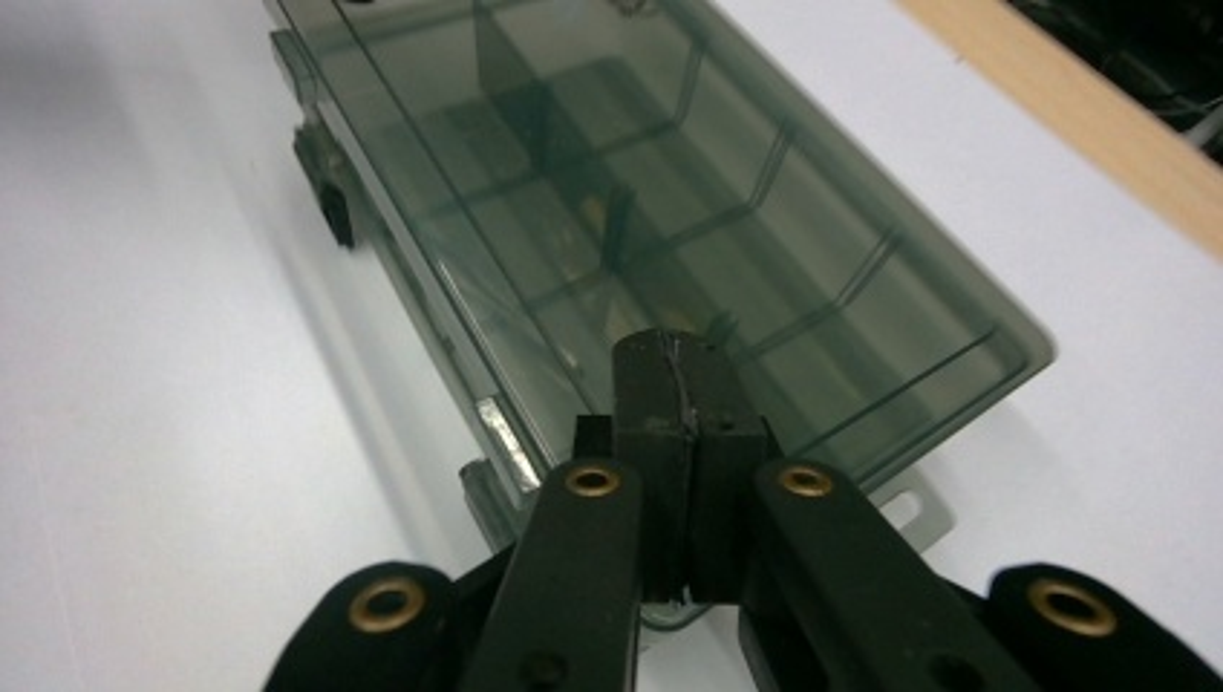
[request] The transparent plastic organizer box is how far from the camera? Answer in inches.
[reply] ~8.8 inches
